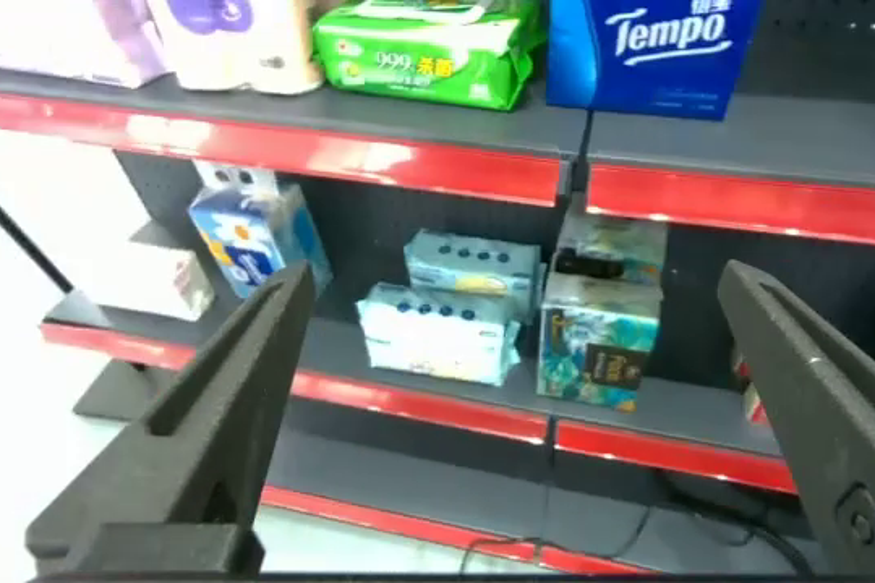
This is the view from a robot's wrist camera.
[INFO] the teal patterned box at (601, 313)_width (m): 0.126
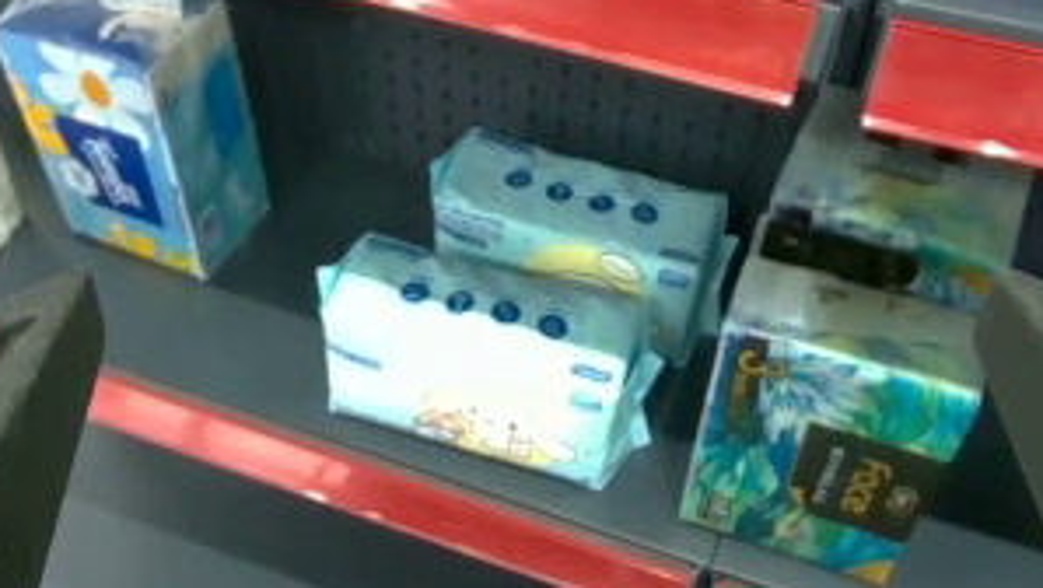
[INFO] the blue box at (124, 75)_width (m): 0.152
